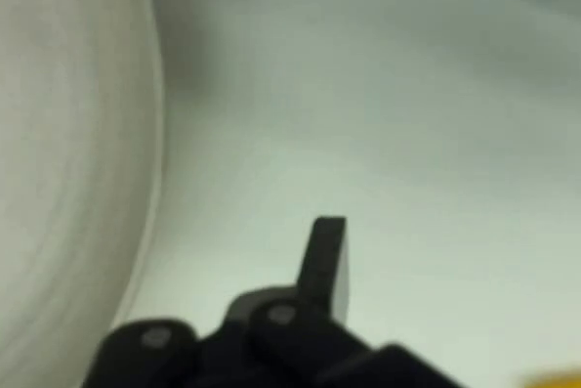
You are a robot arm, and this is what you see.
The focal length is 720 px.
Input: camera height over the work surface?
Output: ~8.1 inches
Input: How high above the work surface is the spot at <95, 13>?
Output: ~0.7 inches
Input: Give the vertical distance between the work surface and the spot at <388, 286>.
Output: ~0.0 inches
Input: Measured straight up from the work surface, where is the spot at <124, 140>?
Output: ~0.7 inches
